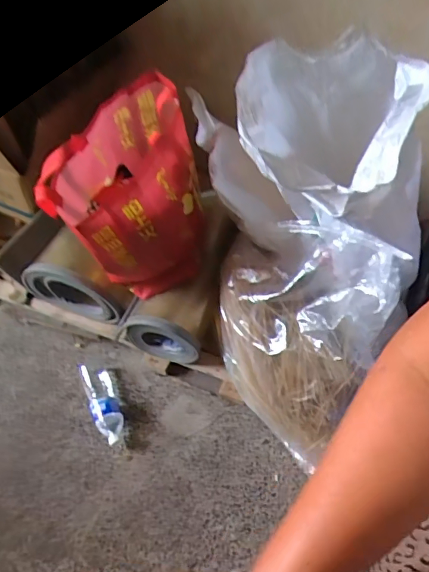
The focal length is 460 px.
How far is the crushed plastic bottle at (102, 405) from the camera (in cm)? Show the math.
Opposite edges: (95, 370), (116, 444)
Actual span ≈ 19.4 cm
Apparent span = √((116 - 95)² + (444 - 370)²) = 77 px
Depth = focal length × actual span / apparent span = 460 × 19.4 / 77 = 115.9 cm
